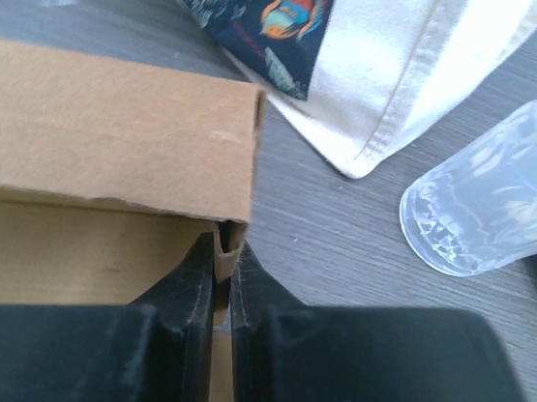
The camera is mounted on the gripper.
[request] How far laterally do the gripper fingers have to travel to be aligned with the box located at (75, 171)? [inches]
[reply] left by 1.3
